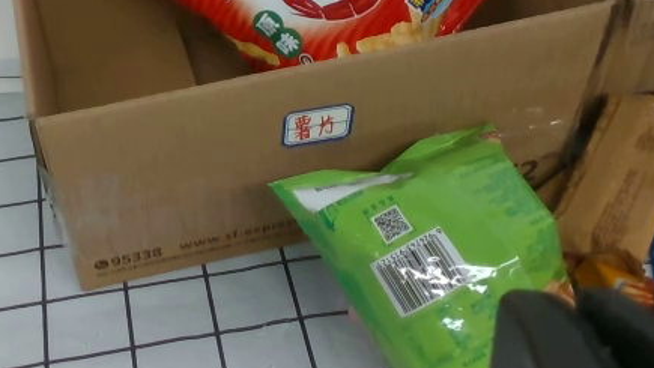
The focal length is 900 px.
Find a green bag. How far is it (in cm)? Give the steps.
Location: (423, 266)
Edge pixels: (373, 334), (554, 218)
Size in pixels = sqrt((554 - 373)^2 + (334 - 218)^2) = 215 px
Actual size ≈ 10.2 cm
Distance from the camera = focal length * actual size / size in pixels = 900 * 10.2 / 215 = 42.7 cm
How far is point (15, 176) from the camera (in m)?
0.614
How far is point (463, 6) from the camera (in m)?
0.563
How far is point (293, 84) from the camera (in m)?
0.454
